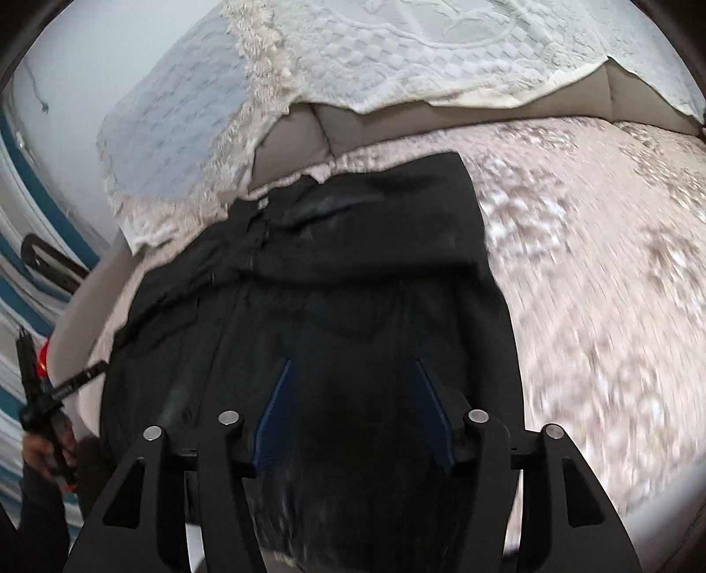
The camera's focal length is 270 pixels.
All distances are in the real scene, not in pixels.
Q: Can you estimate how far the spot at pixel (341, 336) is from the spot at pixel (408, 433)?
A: 9.3 cm
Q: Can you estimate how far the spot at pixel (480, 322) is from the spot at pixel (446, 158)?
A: 24.9 cm
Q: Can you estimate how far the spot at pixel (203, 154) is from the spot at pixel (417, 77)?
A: 49.4 cm
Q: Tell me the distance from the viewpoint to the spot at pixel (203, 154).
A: 51.0 cm
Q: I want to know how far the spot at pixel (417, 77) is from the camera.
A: 36.5 cm
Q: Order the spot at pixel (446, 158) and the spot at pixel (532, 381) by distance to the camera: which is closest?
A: The spot at pixel (532, 381)
